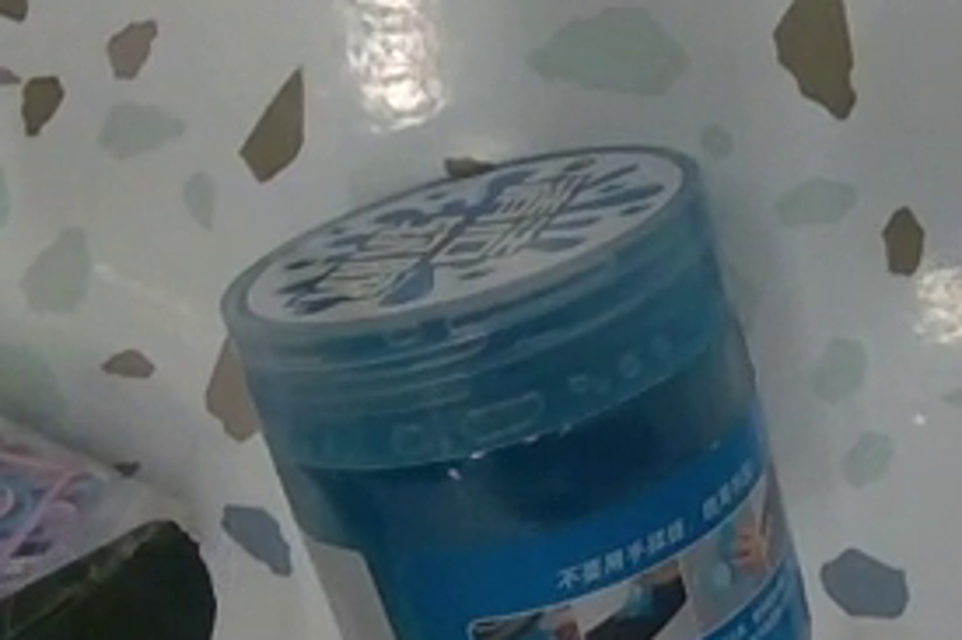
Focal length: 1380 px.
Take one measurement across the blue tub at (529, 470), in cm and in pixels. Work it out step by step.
Actual size ≈ 5.9 cm
Edge pixels: (310, 550), (765, 424)
Size in pixels = √((765 - 310)² + (550 - 424)²) = 472 px
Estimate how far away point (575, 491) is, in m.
0.16
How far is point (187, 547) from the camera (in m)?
0.15
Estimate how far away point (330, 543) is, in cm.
16.8
